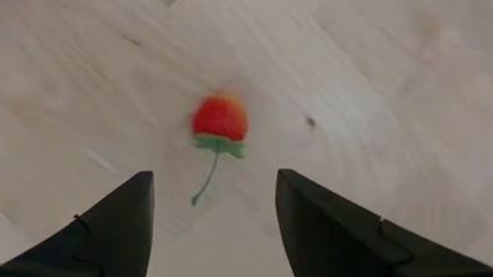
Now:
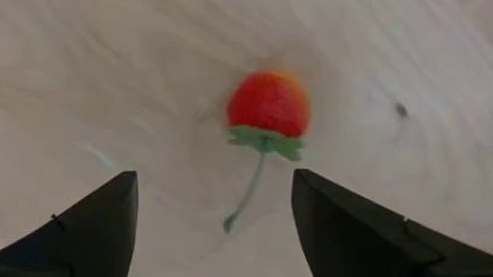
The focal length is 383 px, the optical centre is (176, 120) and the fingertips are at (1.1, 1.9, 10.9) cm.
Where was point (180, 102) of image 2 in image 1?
[157, 117]
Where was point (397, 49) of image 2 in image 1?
[305, 80]
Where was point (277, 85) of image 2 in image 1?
[226, 105]
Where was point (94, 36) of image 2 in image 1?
[96, 71]
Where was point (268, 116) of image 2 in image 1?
[220, 126]
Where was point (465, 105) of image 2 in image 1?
[353, 119]
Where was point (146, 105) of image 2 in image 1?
[133, 120]
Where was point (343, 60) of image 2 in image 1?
[270, 88]
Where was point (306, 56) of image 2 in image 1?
[245, 85]
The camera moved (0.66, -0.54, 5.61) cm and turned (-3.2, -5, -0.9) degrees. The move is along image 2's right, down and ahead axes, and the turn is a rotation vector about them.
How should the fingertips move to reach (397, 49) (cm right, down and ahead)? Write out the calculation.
Same point in image 1: (305, 80)
Lens distortion: small
Without the rotation = (305, 80) rotated by (3.2, 5, 0.9) degrees = (345, 59)
Disparity in x = 345 − 397 = -52 px
Pixels from centre = 345 − 176 = 169 px
Depth = (focal length × move right − pixels from centre × move ahead) ÷ disparity = (383 × 0.66 − 169 × 5.61) ÷ (-52) = (252.78 − 948.09) ÷ (-52) = -695.31 ÷ (-52) = 13.4 cm
Right of the camera = (x − centre x) × depth ÷ focal length = (397 − 176) × 13.4 ÷ 383 = 7.7 cm
Down from the camera = (y − centre y) × depth ÷ focal length = (49 − 120) × 13.4 ÷ 383 = -2.5 cm
Offset = (right, down, depth) − fingertips = (7.7, -2.5, 13.4) − (1.1, 1.9, 10.9) = (6.6, -4.4, 2.5) cm
Is that point where the fingertips would close? no
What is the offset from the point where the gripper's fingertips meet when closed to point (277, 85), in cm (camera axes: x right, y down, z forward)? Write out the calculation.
Same point in image 1: (226, 105)
Lens distortion: small, but the point shifts too little to triangulate reliably
Estimated depth ≈ 12.9 cm
Right of the camera = (x − centre x) × depth ÷ focal length = (277 − 176) × 12.9 ÷ 383 = 3.4 cm
Down from the camera = (y − centre y) × depth ÷ focal length = (85 − 120) × 12.9 ÷ 383 = -1.2 cm
Offset = (right, down, depth) − fingertips = (3.4, -1.2, 12.9) − (1.1, 1.9, 10.9) = (2.3, -3.1, 2.0) cm
Is that point where the fingertips would close? no
